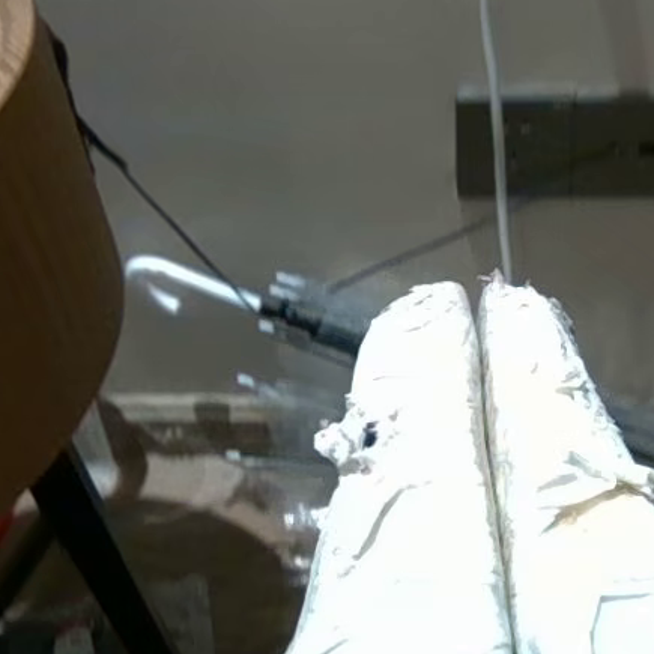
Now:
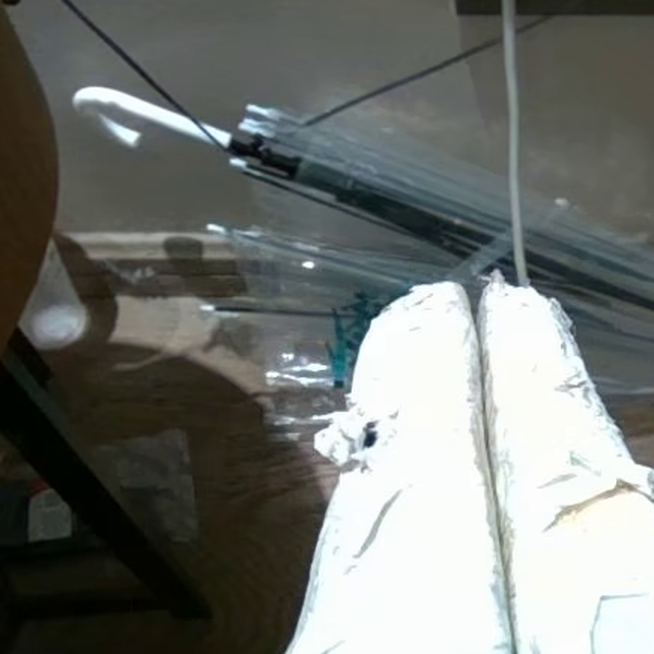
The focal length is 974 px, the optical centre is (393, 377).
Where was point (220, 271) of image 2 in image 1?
[244, 432]
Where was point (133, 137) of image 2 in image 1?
[174, 304]
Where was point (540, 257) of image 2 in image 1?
hidden
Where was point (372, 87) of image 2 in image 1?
[384, 258]
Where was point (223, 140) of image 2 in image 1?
[254, 304]
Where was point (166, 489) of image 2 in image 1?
[186, 631]
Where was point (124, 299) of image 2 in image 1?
[153, 458]
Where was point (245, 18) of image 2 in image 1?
[278, 201]
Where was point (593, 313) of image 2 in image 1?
hidden
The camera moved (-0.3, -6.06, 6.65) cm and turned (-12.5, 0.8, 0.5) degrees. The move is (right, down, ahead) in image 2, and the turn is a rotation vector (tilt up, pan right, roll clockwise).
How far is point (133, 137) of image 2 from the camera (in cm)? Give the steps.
In image 1: (174, 304)
Lens distortion: small
Without the rotation = (174, 304) rotated by (12.5, -0.8, -0.5) degrees = (149, 85)
Shift in y = 85 - 137 = -52 px
Pixels from centre = 85 - 377 = -292 px
Depth = (focal length × move down - pixels from centre × move ahead) / shift = (974 × (-6.06) - (-292) × 6.65) / (-52) = (-5902.44 - (-1941.8)) / (-52) = -3960.64 / (-52) = 76.2 cm
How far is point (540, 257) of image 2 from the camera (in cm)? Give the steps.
In image 1: hidden, so can't triangulate
Estimated depth ≈ 73.0 cm
